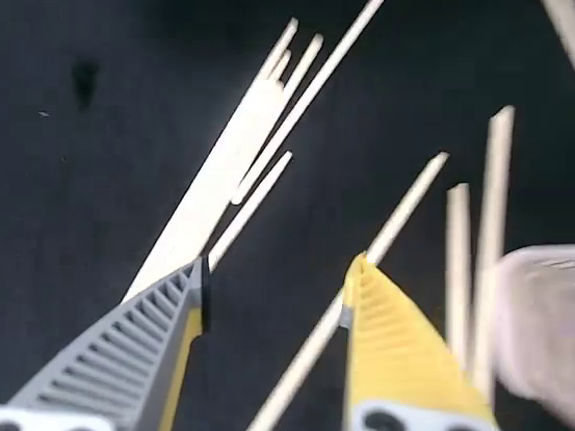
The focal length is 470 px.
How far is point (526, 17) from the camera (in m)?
0.246
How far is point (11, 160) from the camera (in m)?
0.280
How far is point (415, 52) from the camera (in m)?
0.252
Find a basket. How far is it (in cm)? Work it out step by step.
Pixel: (541, 319)
Endpoints: (534, 246), (534, 400)
Apparent size = 400 − 246 = 154 px
Real size ≈ 7.5 cm
Distance from the camera = focal length × real size / apparent size = 470 × 7.5 / 154 = 22.9 cm
